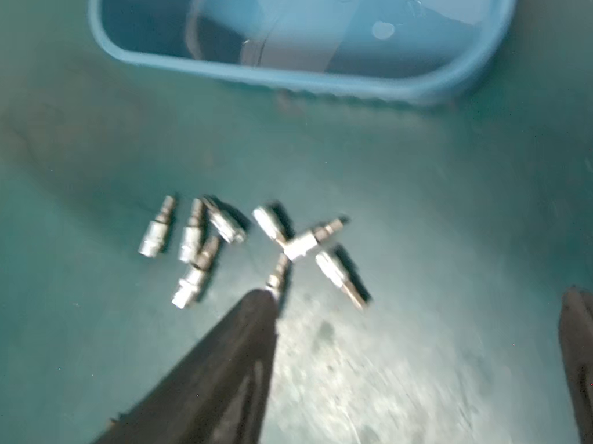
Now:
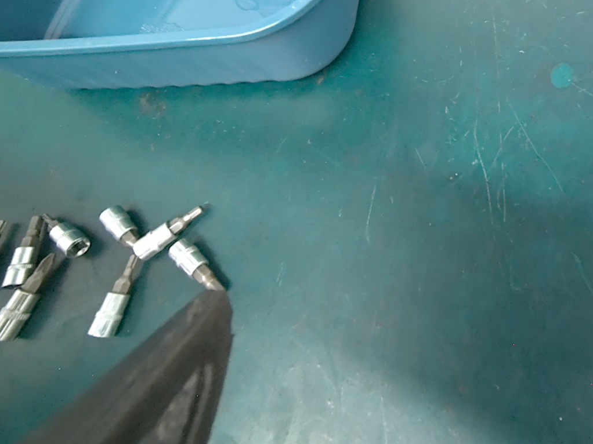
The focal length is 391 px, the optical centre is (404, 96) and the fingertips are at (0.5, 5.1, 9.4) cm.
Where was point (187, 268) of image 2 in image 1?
[334, 279]
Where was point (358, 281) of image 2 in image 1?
[488, 322]
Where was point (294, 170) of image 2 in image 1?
[427, 199]
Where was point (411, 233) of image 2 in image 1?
[544, 287]
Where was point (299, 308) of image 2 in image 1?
[434, 334]
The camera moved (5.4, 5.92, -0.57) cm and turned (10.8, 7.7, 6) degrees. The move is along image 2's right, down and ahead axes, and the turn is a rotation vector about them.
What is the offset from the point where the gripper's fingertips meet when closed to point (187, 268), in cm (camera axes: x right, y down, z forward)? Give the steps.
Same point in image 1: (334, 279)
Lens distortion: small
With the camera's turn undone = (334, 279) rotated by (-10.8, -7.7, -6) degrees = (293, 398)
Shift in y = 398 - 268 = 130 px
Pixels from centre = 398 - 96 = 302 px
Depth = (focal length * move down - pixels from centre * move ahead) / shift = (391 * 5.92 - 302 * (-0.57)) / 130 = (2314.72 - (-172.14)) / 130 = 2486.86 / 130 = 19.1 cm
Right of the camera ≈ -10.7 cm
Down from the camera ≈ 7.9 cm
From the fingertips = (right, down, depth) - fingertips = (-10.7, 7.9, 19.1) - (0.5, 5.1, 9.4) = (-11.2, 2.8, 9.7) cm
Would the fingertips close on that exact spot? no
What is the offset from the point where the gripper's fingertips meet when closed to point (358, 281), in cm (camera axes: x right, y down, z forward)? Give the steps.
Same point in image 1: (488, 322)
Lens distortion: small
With the camera's turn undone = (488, 322) rotated by (-10.8, -7.7, -6) degrees = (472, 417)
Shift in y = 417 - 281 = 136 px
Pixels from centre = 417 - 96 = 321 px
Depth = (focal length * move down - pixels from centre * move ahead) / shift = (391 * 5.92 - 321 * (-0.57)) / 136 = (2314.72 - (-182.97)) / 136 = 2497.69 / 136 = 18.4 cm
Right of the camera ≈ -2.2 cm
Down from the camera ≈ 8.1 cm
From the fingertips = (right, down, depth) - fingertips = (-2.2, 8.1, 18.4) - (0.5, 5.1, 9.4) = (-2.7, 3.0, 9.0) cm
Would the fingertips close on that exact spot? no
